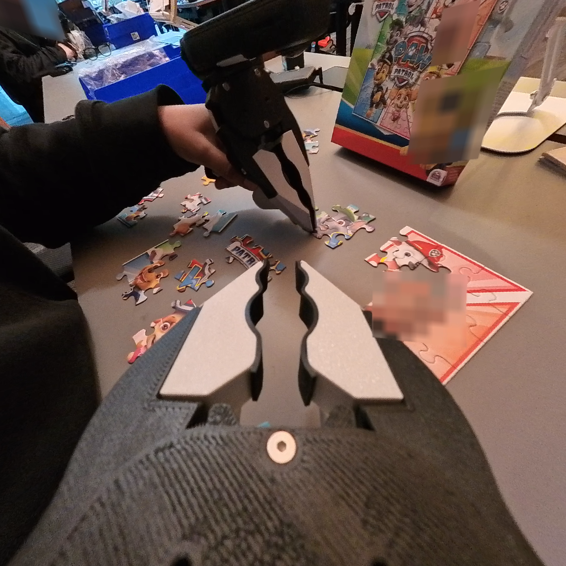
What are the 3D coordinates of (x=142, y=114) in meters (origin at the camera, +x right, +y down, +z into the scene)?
(-0.143, -0.171, 0.241)

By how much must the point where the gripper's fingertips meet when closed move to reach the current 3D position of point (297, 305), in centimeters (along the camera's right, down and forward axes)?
(1.4, 3.6, 7.3)

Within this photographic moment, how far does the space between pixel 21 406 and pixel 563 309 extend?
40.3cm

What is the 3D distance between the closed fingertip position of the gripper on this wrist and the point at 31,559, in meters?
0.14

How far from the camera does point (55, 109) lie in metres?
0.74

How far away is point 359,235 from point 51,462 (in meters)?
0.32

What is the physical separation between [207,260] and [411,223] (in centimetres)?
23.6

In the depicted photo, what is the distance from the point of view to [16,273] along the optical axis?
0.757ft

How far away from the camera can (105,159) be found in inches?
10.09

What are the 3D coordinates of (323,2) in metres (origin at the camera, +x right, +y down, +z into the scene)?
(0.024, -0.167, 0.141)

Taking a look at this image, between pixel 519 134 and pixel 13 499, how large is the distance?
1.953ft

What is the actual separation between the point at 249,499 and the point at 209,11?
5.07 metres

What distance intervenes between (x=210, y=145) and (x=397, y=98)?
0.22 m

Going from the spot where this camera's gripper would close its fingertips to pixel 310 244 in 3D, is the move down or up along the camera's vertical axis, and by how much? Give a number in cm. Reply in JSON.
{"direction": "up", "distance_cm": 3.0}

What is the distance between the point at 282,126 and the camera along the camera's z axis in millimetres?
235

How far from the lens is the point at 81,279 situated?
303mm

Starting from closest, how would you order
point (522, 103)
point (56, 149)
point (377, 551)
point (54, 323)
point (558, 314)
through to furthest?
point (377, 551) < point (558, 314) < point (54, 323) < point (56, 149) < point (522, 103)

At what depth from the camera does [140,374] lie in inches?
2.70

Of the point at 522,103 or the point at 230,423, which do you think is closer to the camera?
the point at 230,423

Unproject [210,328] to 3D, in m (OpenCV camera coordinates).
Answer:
(-0.026, 0.016, 0.085)

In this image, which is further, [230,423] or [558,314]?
[558,314]

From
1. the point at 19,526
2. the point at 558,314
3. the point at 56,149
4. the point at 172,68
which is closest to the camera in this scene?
the point at 19,526

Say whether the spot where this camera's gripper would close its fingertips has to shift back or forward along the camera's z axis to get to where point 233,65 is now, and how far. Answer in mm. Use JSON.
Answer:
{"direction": "forward", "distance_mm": 37}

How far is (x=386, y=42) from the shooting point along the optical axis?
0.866 feet

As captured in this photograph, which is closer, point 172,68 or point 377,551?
point 377,551

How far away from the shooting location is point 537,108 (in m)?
0.34

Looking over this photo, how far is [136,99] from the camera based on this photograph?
9.64 inches
